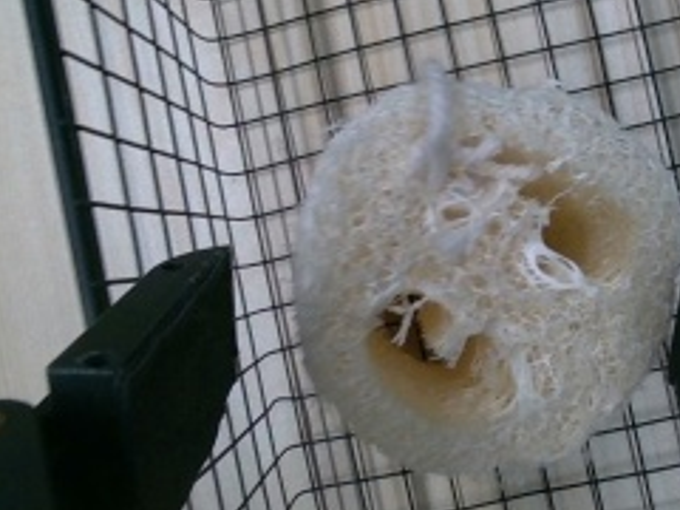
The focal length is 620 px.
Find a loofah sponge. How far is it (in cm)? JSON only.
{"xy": [491, 236], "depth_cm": 8.9}
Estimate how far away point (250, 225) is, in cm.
17.8
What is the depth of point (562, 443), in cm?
9.5
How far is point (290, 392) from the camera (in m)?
0.177
